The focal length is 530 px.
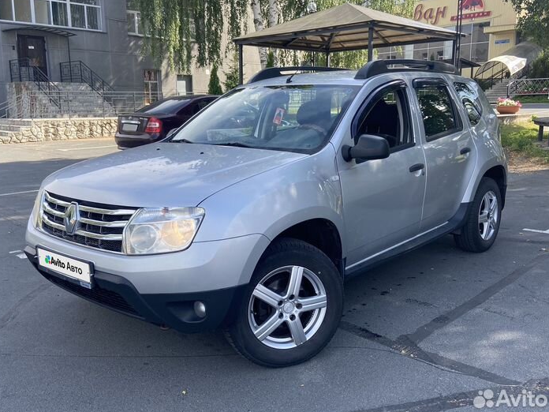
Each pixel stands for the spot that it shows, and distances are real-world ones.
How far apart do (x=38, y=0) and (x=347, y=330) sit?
2526cm

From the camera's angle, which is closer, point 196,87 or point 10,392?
point 10,392

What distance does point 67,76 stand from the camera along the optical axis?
82.4 ft

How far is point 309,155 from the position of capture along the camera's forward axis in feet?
11.4

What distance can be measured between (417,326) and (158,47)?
20.4m

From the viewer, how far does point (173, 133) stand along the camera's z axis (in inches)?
184

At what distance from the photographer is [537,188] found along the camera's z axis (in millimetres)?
8732

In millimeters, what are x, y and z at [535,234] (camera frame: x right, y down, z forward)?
(3014, 332, 6075)

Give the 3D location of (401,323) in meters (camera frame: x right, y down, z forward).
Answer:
(0.94, 0.86, 3.88)

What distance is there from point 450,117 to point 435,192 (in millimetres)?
866

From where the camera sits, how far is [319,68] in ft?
17.2

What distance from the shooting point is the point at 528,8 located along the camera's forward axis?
14936 millimetres

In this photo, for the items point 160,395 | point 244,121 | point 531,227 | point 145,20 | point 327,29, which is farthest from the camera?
point 145,20

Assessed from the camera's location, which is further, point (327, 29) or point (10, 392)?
point (327, 29)

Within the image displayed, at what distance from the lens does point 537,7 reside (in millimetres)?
14365

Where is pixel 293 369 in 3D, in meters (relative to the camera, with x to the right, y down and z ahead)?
(0.11, 1.01, 3.26)

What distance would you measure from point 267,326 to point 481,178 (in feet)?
9.99

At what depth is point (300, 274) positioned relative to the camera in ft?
10.6

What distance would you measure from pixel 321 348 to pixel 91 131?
60.6 feet

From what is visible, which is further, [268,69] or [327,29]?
[327,29]

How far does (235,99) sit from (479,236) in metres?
2.78

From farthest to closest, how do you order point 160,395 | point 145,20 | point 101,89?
point 101,89, point 145,20, point 160,395

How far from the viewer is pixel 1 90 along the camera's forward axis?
22777 mm
